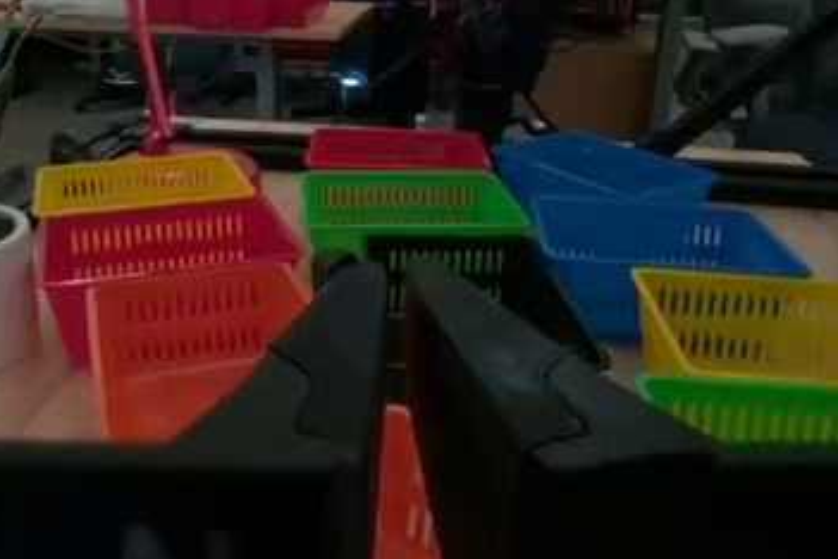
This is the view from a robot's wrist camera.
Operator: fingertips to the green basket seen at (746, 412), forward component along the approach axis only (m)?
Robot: 0.189 m
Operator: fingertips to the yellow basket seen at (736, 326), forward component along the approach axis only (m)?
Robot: 0.298 m
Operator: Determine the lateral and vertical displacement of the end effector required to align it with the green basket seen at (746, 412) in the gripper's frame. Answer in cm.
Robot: Right: 17.3 cm, down: 16.5 cm
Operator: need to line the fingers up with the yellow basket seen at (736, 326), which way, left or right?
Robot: Right
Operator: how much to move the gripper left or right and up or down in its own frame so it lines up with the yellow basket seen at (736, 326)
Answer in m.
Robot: Right: 0.225 m, down: 0.187 m
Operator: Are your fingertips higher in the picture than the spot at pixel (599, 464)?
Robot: Yes
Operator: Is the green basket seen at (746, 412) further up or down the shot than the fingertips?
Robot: Down
